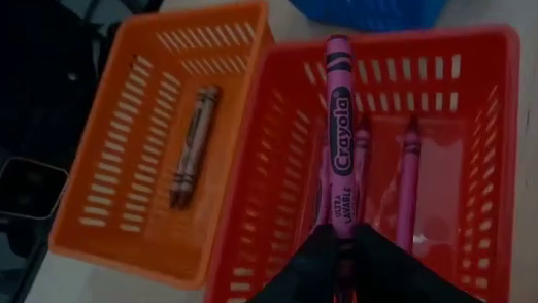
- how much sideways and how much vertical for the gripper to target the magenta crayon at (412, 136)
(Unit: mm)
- right 43mm, up 16mm
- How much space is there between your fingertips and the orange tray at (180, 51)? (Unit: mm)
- about 188mm
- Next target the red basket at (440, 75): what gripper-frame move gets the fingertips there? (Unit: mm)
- right 48mm, up 47mm, forward 63mm
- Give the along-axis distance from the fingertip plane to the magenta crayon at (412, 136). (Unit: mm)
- about 78mm
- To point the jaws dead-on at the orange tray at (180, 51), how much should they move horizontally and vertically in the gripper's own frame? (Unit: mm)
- left 99mm, up 59mm
